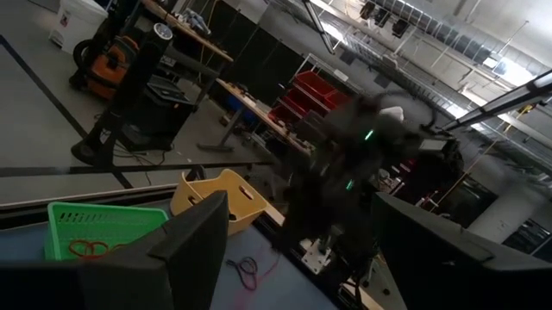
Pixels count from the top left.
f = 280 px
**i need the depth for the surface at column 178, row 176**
Depth: 246.3 centimetres.

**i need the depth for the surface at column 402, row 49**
Depth: 371.3 centimetres.

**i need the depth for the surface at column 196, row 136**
Depth: 348.8 centimetres.

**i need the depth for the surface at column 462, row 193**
Depth: 422.3 centimetres.

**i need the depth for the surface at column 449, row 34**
Depth: 291.1 centimetres.

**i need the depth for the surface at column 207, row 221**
Depth: 8.2 centimetres.

